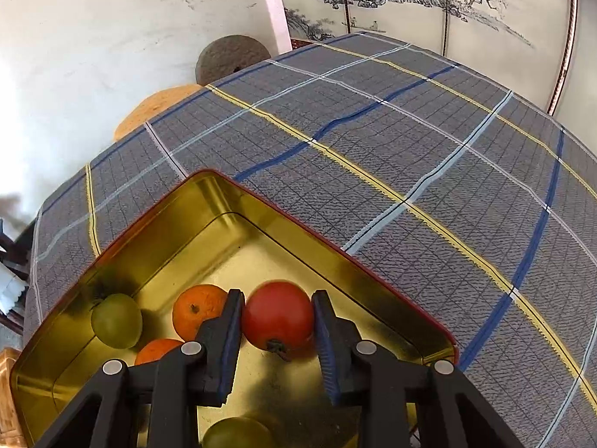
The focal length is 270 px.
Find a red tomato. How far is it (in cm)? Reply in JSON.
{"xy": [278, 311], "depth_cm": 10.2}
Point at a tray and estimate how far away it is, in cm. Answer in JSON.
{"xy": [209, 231], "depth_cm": 19.3}
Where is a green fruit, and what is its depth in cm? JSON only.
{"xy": [116, 319], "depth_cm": 13.5}
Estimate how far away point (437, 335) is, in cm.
8.7
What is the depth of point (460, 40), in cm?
55.2
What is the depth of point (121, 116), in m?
1.226
